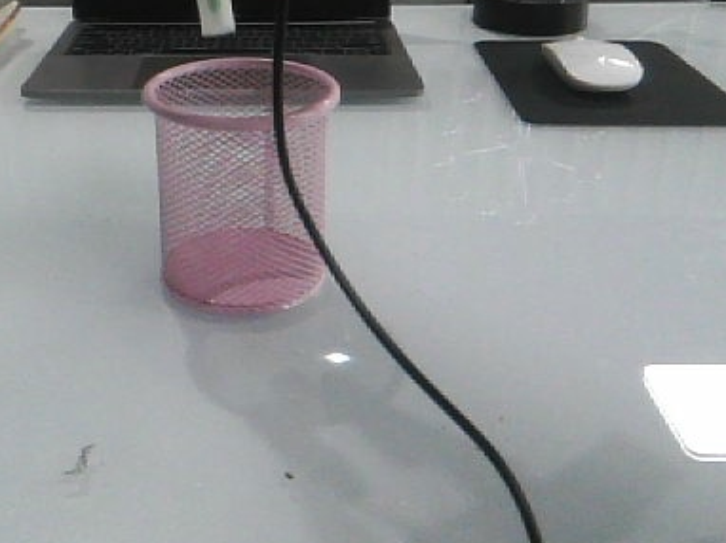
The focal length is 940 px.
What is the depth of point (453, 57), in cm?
81.6
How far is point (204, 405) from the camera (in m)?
0.379
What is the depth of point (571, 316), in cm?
43.4
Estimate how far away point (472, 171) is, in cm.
59.1
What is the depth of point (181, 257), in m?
0.430
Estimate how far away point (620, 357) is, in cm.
40.5
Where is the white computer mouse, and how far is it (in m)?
(582, 63), 0.703 m
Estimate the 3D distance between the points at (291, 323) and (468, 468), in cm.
11.6
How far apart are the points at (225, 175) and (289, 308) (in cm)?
7.4
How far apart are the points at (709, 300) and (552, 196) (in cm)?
12.6
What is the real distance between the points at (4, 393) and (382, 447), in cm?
15.5
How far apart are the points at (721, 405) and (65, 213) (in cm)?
34.6
